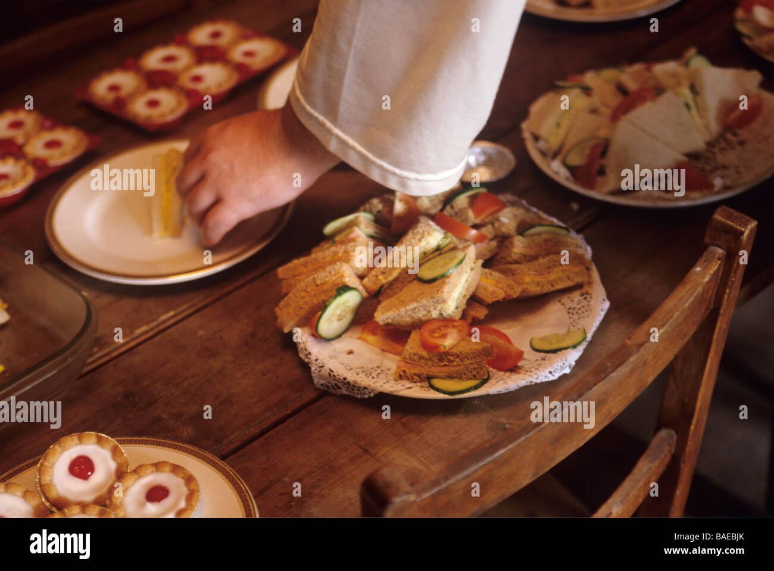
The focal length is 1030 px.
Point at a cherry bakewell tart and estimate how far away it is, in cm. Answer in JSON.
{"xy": [81, 470], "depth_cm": 76.8}
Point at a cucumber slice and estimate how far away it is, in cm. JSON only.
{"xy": [456, 385], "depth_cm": 83.6}
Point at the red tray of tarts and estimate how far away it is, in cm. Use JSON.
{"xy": [184, 74], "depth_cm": 122.4}
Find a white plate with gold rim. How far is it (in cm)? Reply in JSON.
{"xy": [127, 230], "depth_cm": 104.3}
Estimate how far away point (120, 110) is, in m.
1.19
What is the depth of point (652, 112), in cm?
107.6
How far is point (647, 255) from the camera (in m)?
0.98
